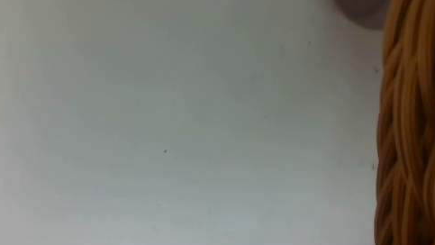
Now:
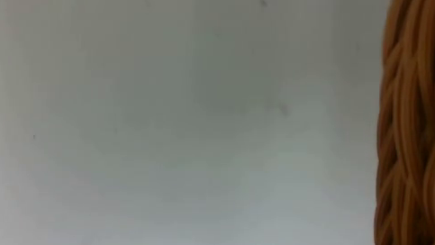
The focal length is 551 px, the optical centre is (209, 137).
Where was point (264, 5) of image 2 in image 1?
[374, 68]
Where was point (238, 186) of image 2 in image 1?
[320, 227]
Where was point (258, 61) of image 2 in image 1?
[360, 117]
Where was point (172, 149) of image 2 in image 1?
[273, 182]
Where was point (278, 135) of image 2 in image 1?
[363, 186]
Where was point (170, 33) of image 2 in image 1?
[293, 79]
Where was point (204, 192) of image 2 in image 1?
[292, 226]
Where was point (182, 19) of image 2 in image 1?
[305, 68]
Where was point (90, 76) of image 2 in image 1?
[220, 104]
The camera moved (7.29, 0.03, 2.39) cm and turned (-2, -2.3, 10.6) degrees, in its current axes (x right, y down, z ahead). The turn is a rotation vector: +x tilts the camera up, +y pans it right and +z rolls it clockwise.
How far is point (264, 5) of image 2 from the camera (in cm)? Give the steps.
Same point in image 1: (374, 68)
Lens distortion: small
Corrected for the turn = (374, 68) rotated by (2, 2.3, -10.6) degrees = (382, 16)
Shift in x = 382 - 264 = 118 px
Pixels from centre = 382 - 209 = 173 px
Depth = (focal length × move right - pixels from centre × move ahead) / shift = (551 × 7.29 - 173 × 2.39) / 118 = (4016.79 - 413.47) / 118 = 3603.32 / 118 = 30.5 cm
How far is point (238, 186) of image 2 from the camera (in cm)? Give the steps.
Same point in image 1: (320, 227)
Lens distortion: small
Corrected for the turn = (320, 227) rotated by (2, 2.3, -10.6) degrees = (356, 184)
Shift in x = 356 - 238 = 118 px
Pixels from centre = 356 - 209 = 147 px
Depth = (focal length × move right - pixels from centre × move ahead) / shift = (551 × 7.29 - 147 × 2.39) / 118 = (4016.79 - 351.33) / 118 = 3665.46 / 118 = 31.1 cm
